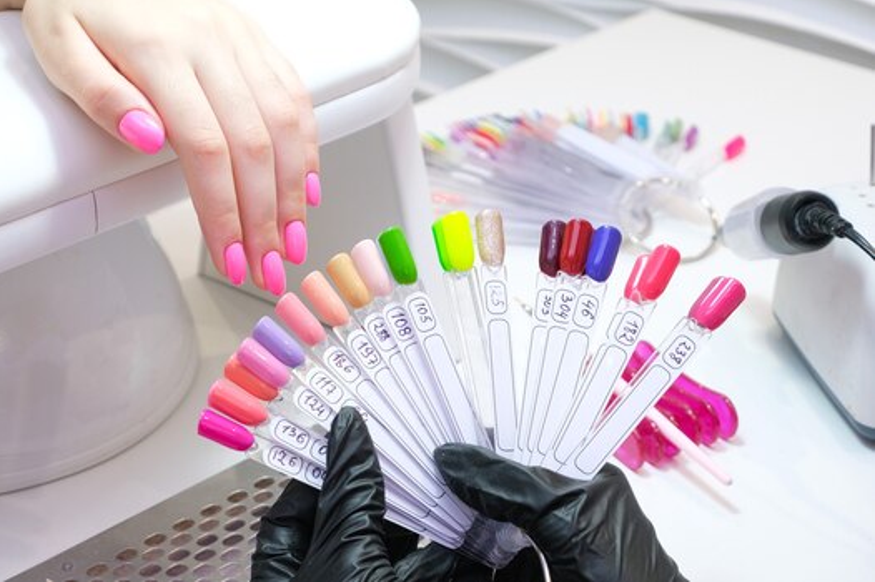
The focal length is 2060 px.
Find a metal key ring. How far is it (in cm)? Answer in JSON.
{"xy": [647, 218], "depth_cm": 96.5}
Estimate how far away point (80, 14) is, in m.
0.733
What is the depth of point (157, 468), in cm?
81.3
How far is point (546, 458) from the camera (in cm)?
64.6
